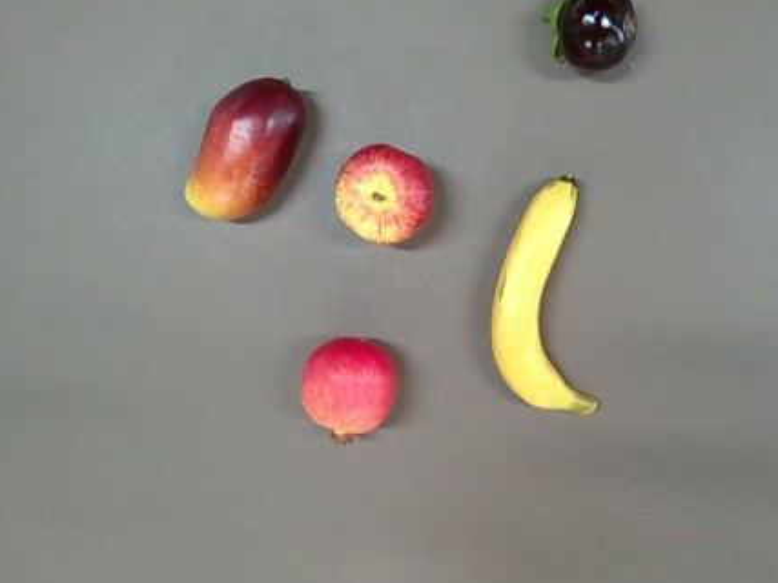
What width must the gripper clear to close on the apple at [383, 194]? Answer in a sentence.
My estimate is 7.2 centimetres.
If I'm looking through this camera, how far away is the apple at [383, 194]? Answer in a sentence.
The camera is 51.9 centimetres from the apple at [383, 194].
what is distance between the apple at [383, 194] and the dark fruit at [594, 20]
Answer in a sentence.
They're about 19.4 centimetres apart.
